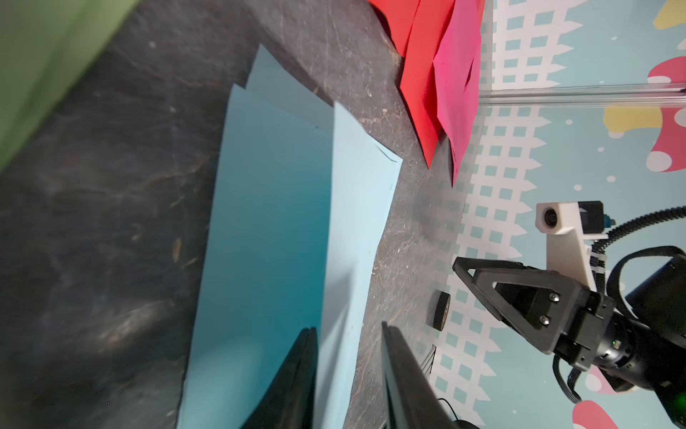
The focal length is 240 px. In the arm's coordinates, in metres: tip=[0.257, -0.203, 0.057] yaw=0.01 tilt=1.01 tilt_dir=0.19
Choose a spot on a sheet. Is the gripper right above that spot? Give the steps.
Sheet: pixel (458, 55)
Spot straight below the gripper: (272, 302)
Gap right in the picture ~ 0.301 m
Gap up in the picture ~ 0.155 m
Picture right, in the arm's axes = (cos(yaw), sin(yaw)) = (cos(0.01), sin(0.01)) = (1.000, 0.010)
Picture up, in the arm's axes = (-sin(yaw), cos(yaw)) = (-0.010, 1.000)
Move = gap right * picture right + gap up * picture up = 0.301 * (1.000, 0.010) + 0.155 * (-0.010, 1.000) = (0.299, 0.158) m
Target = tip + move = (0.257, -0.203) + (0.299, 0.158) = (0.556, -0.045) m
Distance to move = sqrt(0.299**2 + 0.158**2) = 0.338 m
Lined up (within 0.02 m)? 0.338 >= 0.02, so no
